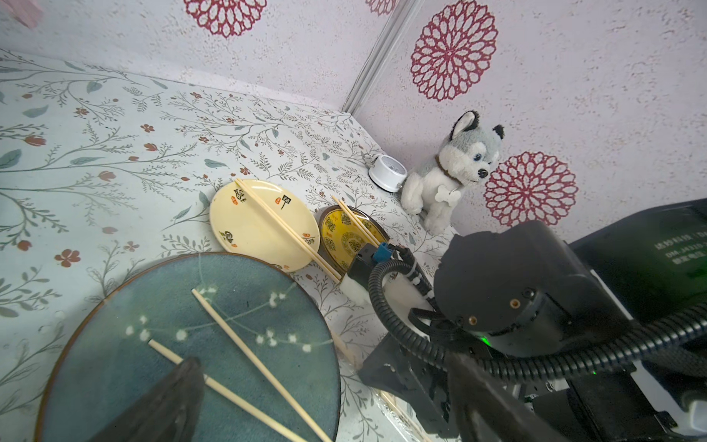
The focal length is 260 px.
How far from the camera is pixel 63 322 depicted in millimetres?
179

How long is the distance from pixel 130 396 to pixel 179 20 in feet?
1.751

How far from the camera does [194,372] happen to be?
79mm

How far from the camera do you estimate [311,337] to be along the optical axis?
26.3 centimetres

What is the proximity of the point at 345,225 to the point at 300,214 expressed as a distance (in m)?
0.089

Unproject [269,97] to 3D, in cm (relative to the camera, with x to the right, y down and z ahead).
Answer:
(-21.6, -29.3, 63.9)

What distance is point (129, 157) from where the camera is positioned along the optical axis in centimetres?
29.5

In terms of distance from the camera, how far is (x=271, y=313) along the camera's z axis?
261 millimetres

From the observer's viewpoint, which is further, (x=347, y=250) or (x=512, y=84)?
(x=512, y=84)

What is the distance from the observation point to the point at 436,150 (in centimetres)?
73.4

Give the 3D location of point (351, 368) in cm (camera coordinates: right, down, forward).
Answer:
(-0.3, 15.3, 28.7)

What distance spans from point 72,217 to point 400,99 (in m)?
0.756

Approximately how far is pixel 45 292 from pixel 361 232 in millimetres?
366

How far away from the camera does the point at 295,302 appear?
274 mm

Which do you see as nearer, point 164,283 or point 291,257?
point 164,283

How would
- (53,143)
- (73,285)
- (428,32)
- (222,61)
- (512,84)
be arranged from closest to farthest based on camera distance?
(73,285) → (53,143) → (222,61) → (512,84) → (428,32)

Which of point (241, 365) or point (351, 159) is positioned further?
point (351, 159)

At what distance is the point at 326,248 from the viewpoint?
14.79 inches

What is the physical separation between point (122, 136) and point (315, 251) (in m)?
0.283

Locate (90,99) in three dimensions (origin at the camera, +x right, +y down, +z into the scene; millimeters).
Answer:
(-350, -151, 315)

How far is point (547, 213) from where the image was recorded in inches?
24.03

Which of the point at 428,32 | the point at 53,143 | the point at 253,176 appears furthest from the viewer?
the point at 428,32

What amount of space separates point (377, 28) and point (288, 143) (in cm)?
44.5
